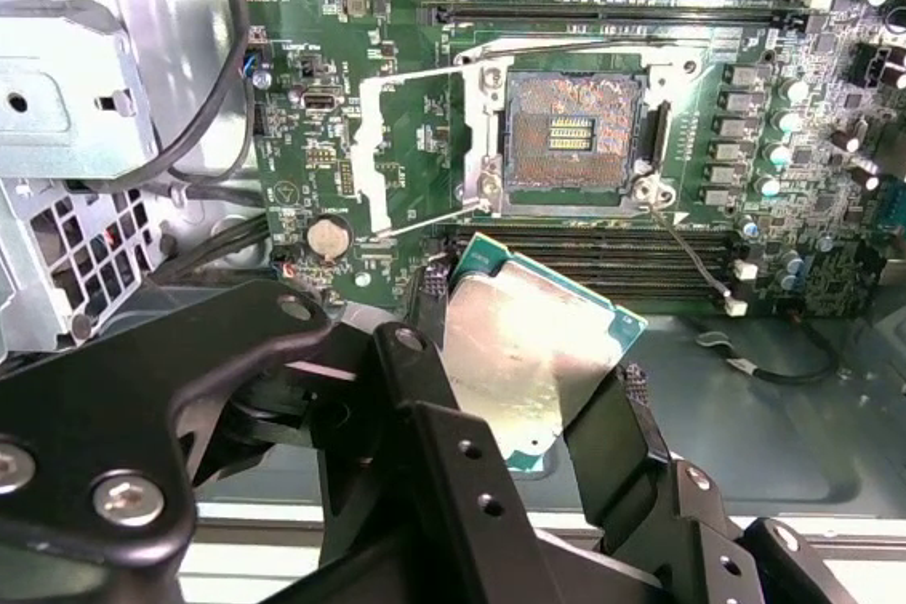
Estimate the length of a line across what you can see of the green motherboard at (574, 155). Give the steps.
Actual size ≈ 27.9 cm
Endpoints: (258, 155), (874, 155)
Apparent size = 874 − 258 = 616 px
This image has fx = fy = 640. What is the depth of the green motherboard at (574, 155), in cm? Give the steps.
Depth = focal length × actual size / apparent size = 640 × 27.9 / 616 = 29.0 cm
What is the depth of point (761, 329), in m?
0.323
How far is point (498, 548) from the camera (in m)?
0.074
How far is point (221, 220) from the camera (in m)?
0.327
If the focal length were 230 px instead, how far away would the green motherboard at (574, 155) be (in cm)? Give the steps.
Depth = focal length × actual size / apparent size = 230 × 27.9 / 616 = 10.4 cm
